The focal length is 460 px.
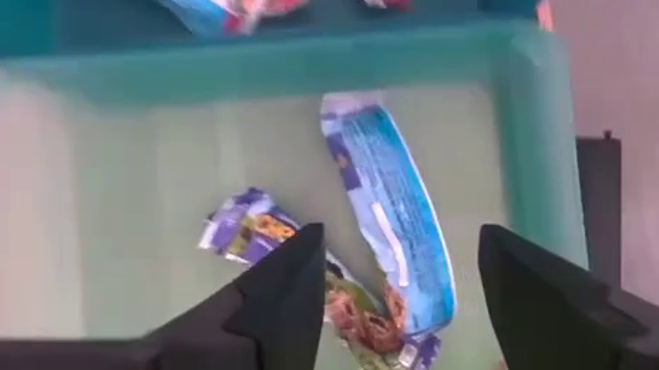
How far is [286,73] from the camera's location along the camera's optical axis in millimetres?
229

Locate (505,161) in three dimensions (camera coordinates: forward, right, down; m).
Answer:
(0.246, 0.097, -0.013)

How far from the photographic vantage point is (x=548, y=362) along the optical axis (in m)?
0.071

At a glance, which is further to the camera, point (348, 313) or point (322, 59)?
point (348, 313)

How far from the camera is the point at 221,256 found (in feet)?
0.829

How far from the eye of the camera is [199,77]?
230mm

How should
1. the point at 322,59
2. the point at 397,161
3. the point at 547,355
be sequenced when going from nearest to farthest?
1. the point at 547,355
2. the point at 322,59
3. the point at 397,161

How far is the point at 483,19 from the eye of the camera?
0.189 m

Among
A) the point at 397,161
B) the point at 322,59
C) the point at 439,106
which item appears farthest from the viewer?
the point at 439,106

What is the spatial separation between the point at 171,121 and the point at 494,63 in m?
0.174

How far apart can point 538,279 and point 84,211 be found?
0.243m

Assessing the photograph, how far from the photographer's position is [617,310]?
63 mm

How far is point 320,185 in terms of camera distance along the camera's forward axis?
0.252m

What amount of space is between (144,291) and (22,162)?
3.76 inches

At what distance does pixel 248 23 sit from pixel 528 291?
20.0 centimetres

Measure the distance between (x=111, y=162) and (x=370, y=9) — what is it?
0.164 m

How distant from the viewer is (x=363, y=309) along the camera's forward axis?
0.232 metres

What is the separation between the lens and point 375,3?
0.238m

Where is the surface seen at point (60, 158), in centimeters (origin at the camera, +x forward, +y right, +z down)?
(25.3, -14.5, -1.4)

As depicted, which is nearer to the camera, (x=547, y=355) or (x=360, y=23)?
(x=547, y=355)

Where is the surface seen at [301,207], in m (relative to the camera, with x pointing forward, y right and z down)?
(0.252, -0.015, 0.012)

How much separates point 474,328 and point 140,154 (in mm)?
206

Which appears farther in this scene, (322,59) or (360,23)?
(360,23)
